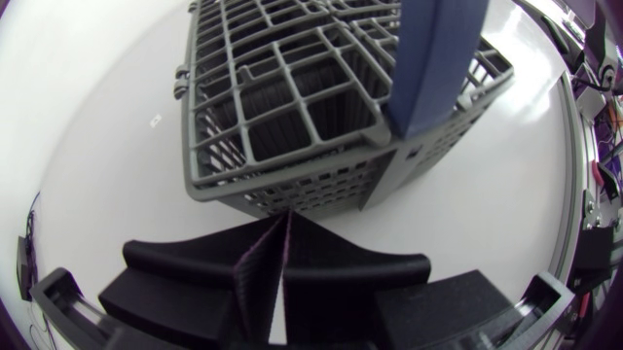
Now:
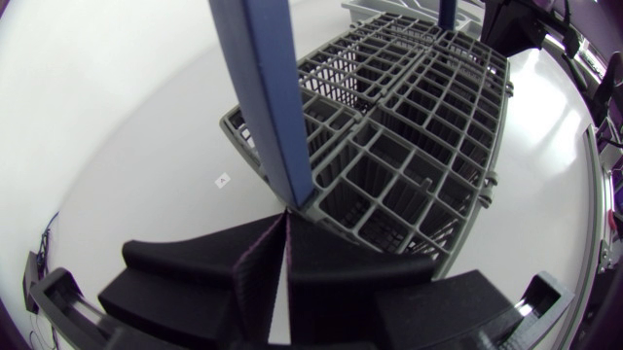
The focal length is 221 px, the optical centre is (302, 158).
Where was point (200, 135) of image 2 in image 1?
[145, 88]
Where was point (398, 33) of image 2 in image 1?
out of view
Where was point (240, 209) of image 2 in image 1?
[165, 141]
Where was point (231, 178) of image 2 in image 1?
[162, 117]
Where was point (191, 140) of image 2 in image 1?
[138, 94]
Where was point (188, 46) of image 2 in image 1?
[146, 16]
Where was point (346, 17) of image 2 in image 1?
out of view
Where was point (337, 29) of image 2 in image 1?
out of view
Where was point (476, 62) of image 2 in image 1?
out of view
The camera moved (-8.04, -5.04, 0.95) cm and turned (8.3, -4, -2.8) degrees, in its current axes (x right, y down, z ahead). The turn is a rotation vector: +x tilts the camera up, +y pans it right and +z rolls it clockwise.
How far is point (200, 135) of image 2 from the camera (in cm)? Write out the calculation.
Same point in image 1: (145, 88)
Lens distortion: too large to triangulate
Estimated depth ≈ 31.1 cm
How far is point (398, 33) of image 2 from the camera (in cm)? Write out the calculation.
Same point in image 1: out of view, so can't triangulate
Estimated depth ≈ 15.3 cm
